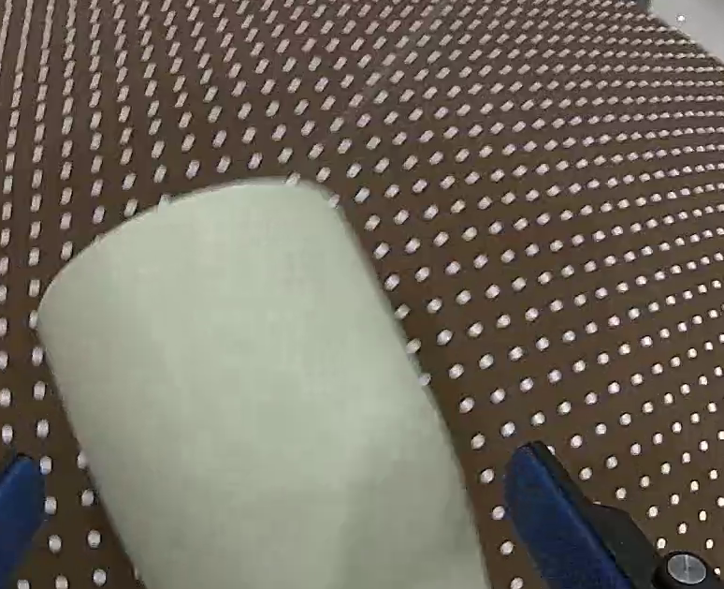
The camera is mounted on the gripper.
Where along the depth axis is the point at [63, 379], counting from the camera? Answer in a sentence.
The camera is separated from the point at [63, 379] by 105 millimeters.
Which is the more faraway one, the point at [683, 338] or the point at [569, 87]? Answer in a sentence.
In terms of distance to the camera, between the point at [683, 338] and the point at [569, 87] the larger belongs to the point at [569, 87].
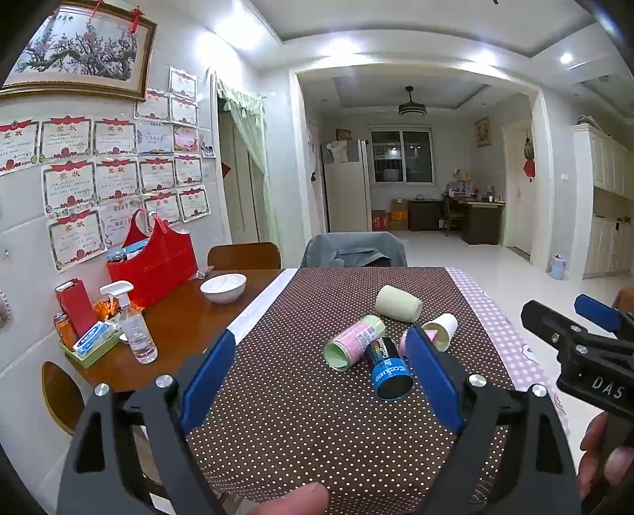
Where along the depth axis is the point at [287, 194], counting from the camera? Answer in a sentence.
The camera is separated from the point at [287, 194] by 2534 millimeters.
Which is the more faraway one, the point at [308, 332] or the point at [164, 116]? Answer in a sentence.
In terms of distance to the camera, between the point at [308, 332] and the point at [164, 116] the larger belongs to the point at [164, 116].
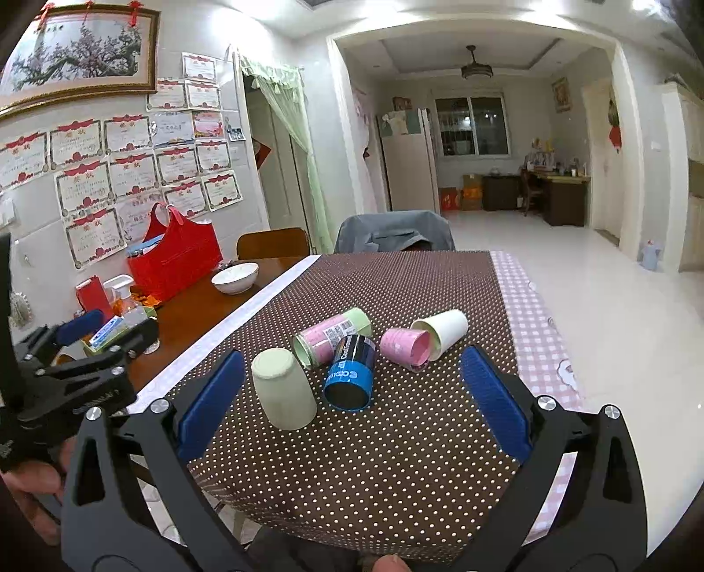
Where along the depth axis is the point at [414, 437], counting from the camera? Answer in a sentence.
The camera is separated from the point at [414, 437] by 295 millimeters.
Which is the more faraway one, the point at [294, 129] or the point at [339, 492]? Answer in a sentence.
In terms of distance to the camera, between the point at [294, 129] and the point at [339, 492] the larger belongs to the point at [294, 129].
